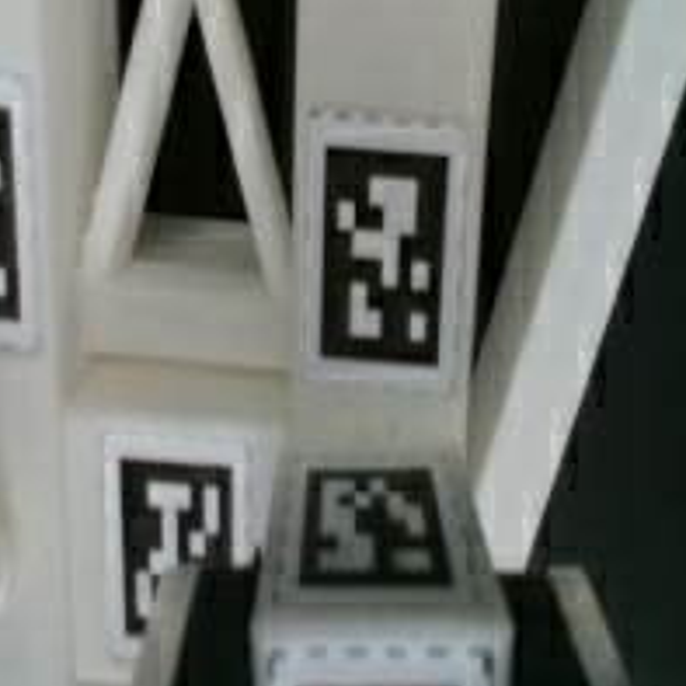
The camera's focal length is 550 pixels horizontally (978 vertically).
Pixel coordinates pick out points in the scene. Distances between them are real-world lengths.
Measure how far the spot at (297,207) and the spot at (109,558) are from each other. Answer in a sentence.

That's roughly 50 millimetres.

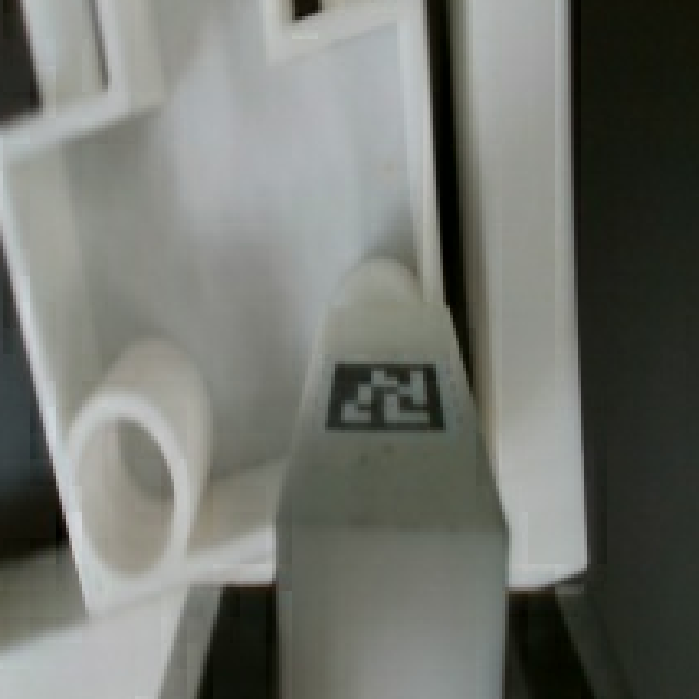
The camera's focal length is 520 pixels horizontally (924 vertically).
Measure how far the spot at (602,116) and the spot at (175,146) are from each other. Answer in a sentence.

That's roughly 123 millimetres.

